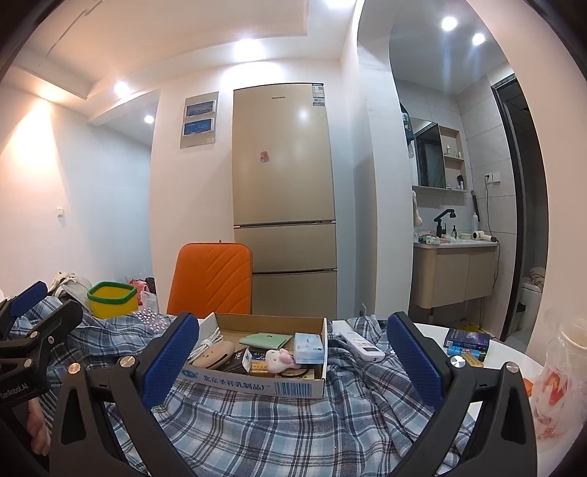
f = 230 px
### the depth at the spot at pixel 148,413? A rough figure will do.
~41 mm

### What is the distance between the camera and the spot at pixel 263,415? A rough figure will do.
~225 mm

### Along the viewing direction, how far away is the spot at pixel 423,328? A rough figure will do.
~420 mm

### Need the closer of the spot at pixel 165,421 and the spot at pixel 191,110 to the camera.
the spot at pixel 165,421

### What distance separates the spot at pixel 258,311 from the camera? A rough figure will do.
~1173 mm

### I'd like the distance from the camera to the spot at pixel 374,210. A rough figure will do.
~1242 mm

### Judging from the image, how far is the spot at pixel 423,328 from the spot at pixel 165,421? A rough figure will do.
~511 mm

